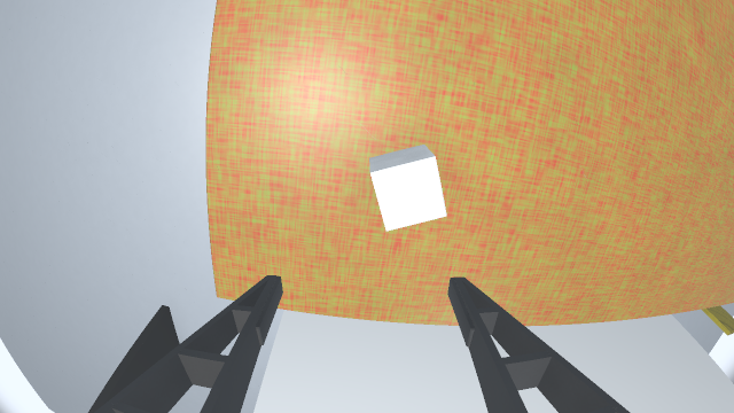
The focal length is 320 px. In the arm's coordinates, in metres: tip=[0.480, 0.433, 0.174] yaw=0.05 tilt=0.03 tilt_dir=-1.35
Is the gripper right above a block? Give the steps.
Block: at (407, 187)
Where the gripper would land: (365, 171)
Error right in the image ≈ 0.028 m
Error up in the image ≈ 0.002 m
Image right, in the arm's axes = (cos(yaw), sin(yaw)) = (cos(0.05), sin(0.05)) = (0.999, 0.050)
Image up, in the arm's axes = (-sin(yaw), cos(yaw)) = (-0.050, 0.999)
Move = error right × image right + error up × image up = 0.028 × (0.999, 0.050) + 0.002 × (-0.050, 0.999) = (0.028, 0.003) m
Target = tip + move = (0.480, 0.433) + (0.028, 0.003) = (0.508, 0.436) m
Distance to move = √(0.028² + 0.003²) = 0.028 m
Lined up (within 0.02 m)? 0.028 ≥ 0.02, so no
